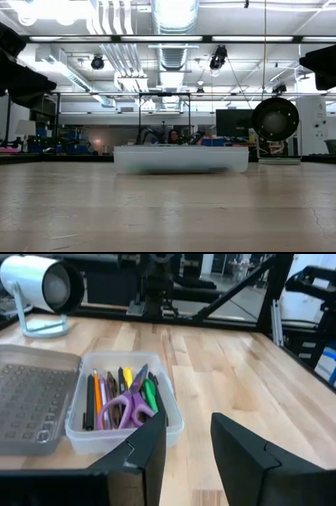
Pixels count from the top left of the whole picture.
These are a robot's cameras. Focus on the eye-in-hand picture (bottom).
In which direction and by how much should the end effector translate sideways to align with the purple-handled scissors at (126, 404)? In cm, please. left by 6.8
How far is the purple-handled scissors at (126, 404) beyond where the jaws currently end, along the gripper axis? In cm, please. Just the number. 18.3
